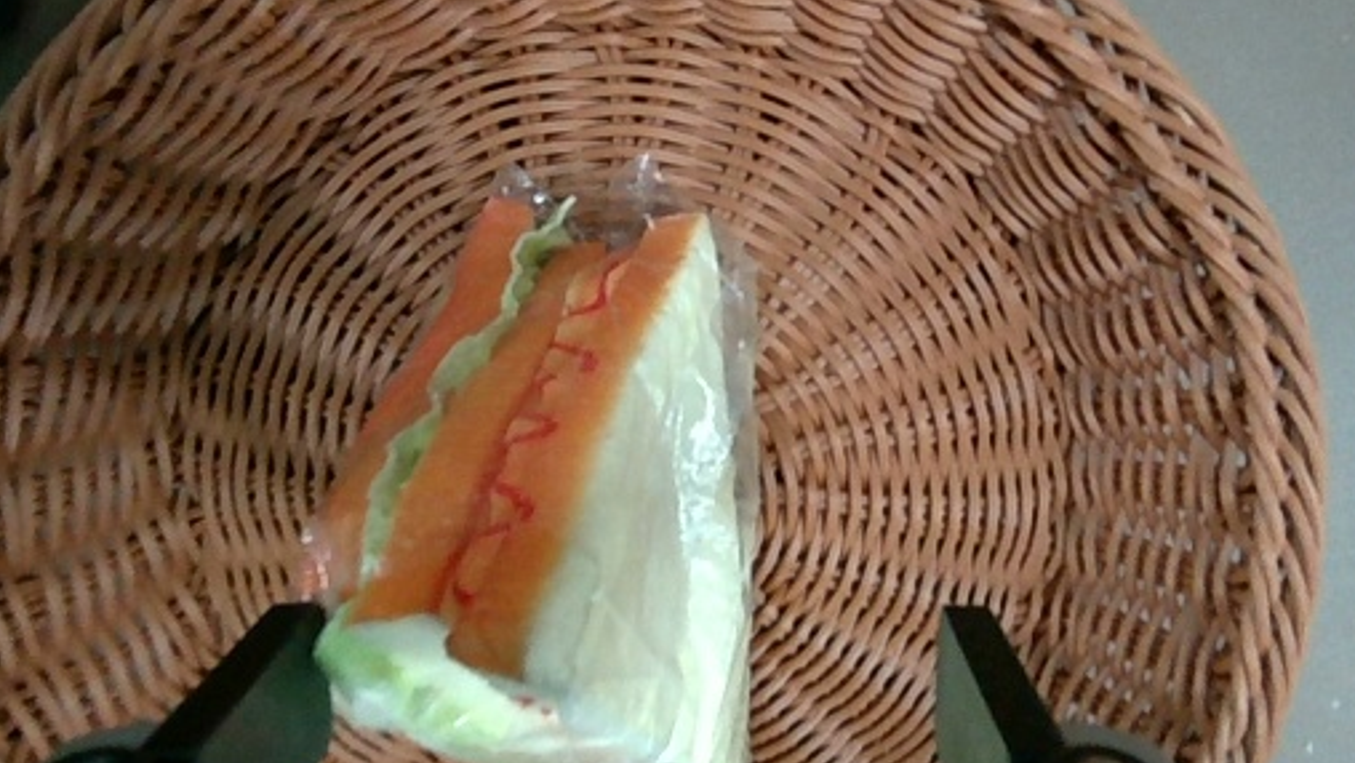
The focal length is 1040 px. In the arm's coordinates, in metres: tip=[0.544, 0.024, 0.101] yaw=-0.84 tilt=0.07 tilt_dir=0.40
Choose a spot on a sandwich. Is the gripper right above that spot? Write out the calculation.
Sandwich: pixel (582, 497)
Spot straight below the gripper: (642, 628)
Error right in the image ~ -0.008 m
Error up in the image ~ 0.024 m
Image right, in the arm's axes = (cos(yaw), sin(yaw)) = (cos(-0.84), sin(-0.84)) = (0.667, -0.745)
Image up, in the arm's axes = (-sin(yaw), cos(yaw)) = (0.745, 0.667)
Move = error right * image right + error up * image up = -0.008 * (0.667, -0.745) + 0.024 * (0.745, 0.667) = (0.013, 0.022) m
Target = tip + move = (0.544, 0.024) + (0.013, 0.022) = (0.557, 0.046) m
Length of the move = sqrt(0.013**2 + 0.022**2) = 0.026 m
Lined up (within 0.02 m)? 0.026 >= 0.02, so no
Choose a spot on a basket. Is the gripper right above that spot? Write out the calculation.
Basket: pixel (1060, 313)
Spot straight below the gripper: (642, 628)
Error right in the image ~ 0.096 m
Error up in the image ~ 0.039 m
Image right, in the arm's axes = (cos(yaw), sin(yaw)) = (cos(-0.84), sin(-0.84)) = (0.667, -0.745)
Image up, in the arm's axes = (-sin(yaw), cos(yaw)) = (0.745, 0.667)
Move = error right * image right + error up * image up = 0.096 * (0.667, -0.745) + 0.039 * (0.745, 0.667) = (0.093, -0.046) m
Target = tip + move = (0.544, 0.024) + (0.093, -0.046) = (0.637, -0.022) m
Length of the move = sqrt(0.093**2 + (-0.046)**2) = 0.104 m
Lined up (within 0.02 m)? 0.104 >= 0.02, so no
